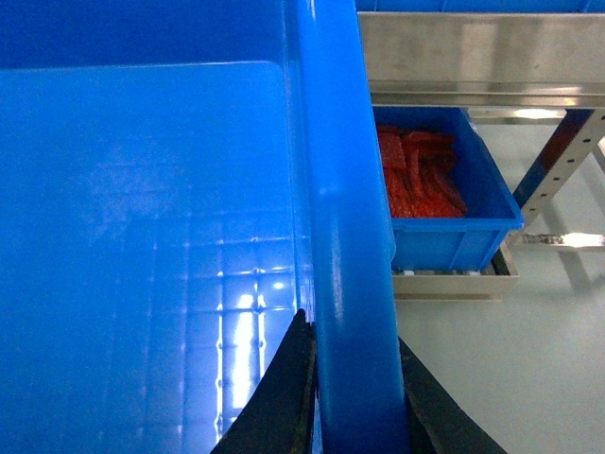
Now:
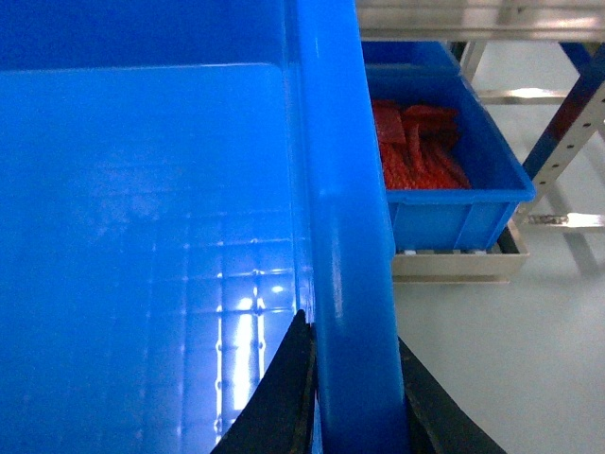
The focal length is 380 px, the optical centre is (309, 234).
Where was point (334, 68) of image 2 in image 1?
moved
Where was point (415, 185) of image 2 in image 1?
[414, 210]
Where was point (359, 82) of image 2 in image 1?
on the gripper
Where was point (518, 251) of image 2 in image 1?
[509, 273]
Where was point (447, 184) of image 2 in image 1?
[445, 208]
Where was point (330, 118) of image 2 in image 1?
moved
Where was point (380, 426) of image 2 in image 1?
on the gripper
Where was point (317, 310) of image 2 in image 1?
on the gripper
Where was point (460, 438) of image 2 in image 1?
on the gripper
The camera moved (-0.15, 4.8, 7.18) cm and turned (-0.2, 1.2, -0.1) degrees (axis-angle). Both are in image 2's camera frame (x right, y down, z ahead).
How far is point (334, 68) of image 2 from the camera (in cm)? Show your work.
In image 1: it moved, so can't triangulate
Depth by eye ≈ 9.4 cm
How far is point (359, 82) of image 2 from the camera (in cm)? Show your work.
In image 1: it moves with the camera, so can't triangulate
Depth by eye ≈ 9.3 cm
